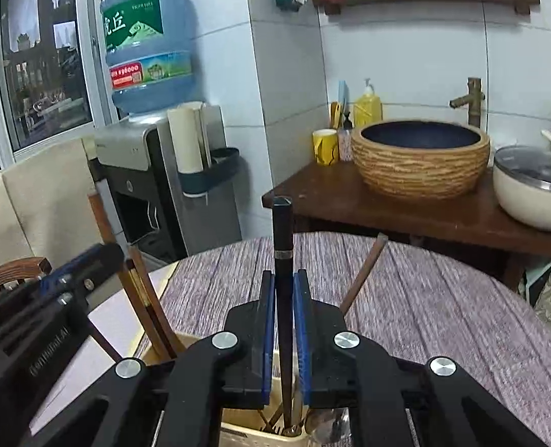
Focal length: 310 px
Comparing how far pixel (66, 115) and pixel (381, 287) are from the camera, the farther is pixel (66, 115).
Comparing how far pixel (364, 68) and pixel (261, 99) are from the camera, the farther is pixel (364, 68).
In this image, the depth of pixel (278, 109) is roughly 872 mm.
Pixel (226, 138) lies at roughly 938 mm from the camera.
Looking through the camera, pixel (476, 31) is about 687 mm away.
Pixel (381, 287) and pixel (476, 31) are 856 mm apart.
